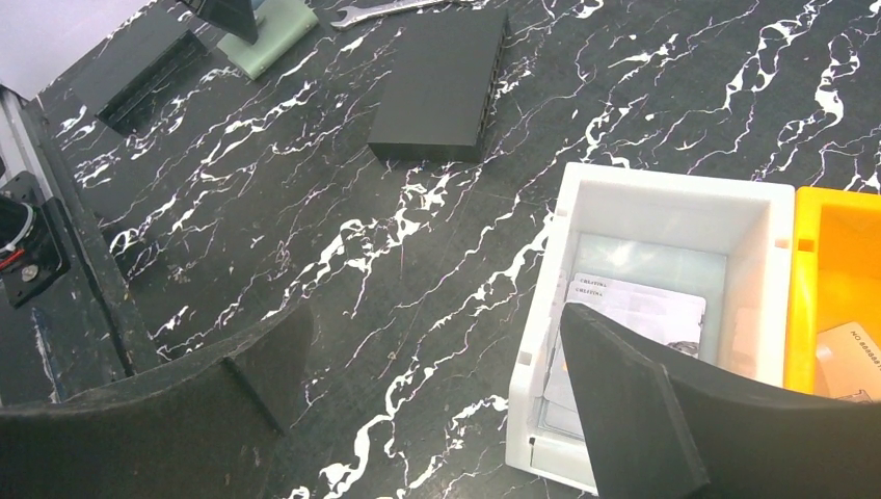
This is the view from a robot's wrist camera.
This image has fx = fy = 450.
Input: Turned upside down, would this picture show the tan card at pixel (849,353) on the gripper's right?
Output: No.
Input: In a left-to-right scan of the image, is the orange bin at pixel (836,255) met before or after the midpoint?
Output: After.
